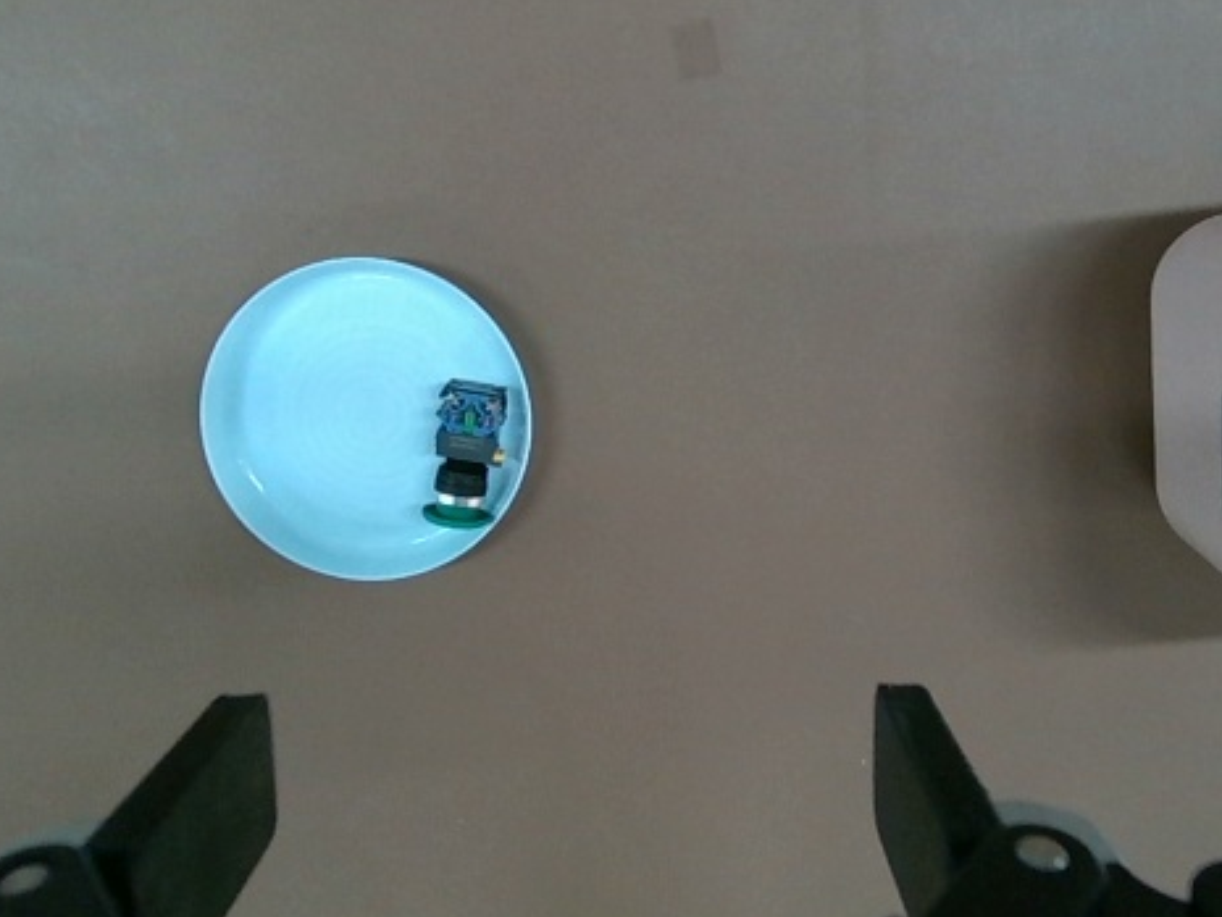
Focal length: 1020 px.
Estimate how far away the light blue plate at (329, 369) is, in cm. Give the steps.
Physical size ≈ 18.4 cm
Edge pixels: (201, 419), (529, 419)
Size in pixels = 529 − 201 = 328 px
Distance from the camera = focal length × physical size / size in pixels = 1020 × 18.4 / 328 = 57.2 cm
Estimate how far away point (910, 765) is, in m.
0.13
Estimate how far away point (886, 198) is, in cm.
57.2
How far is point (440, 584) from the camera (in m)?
0.60
